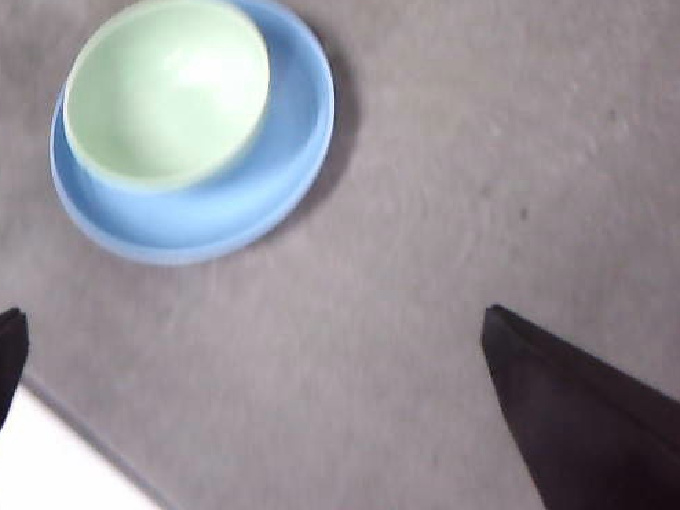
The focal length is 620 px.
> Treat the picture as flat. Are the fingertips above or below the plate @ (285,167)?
In the picture, the fingertips are below the plate @ (285,167).
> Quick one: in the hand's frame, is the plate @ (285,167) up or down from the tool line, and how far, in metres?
You'd move 0.066m down.
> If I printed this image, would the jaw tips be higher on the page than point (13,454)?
Yes.
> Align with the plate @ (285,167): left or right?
The plate @ (285,167)? right.
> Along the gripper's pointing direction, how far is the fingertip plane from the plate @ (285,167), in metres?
Around 0.271m to go.
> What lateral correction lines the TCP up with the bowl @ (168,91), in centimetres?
6.0cm to the left or so.
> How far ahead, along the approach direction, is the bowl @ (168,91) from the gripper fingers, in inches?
Roughly 12.7in.
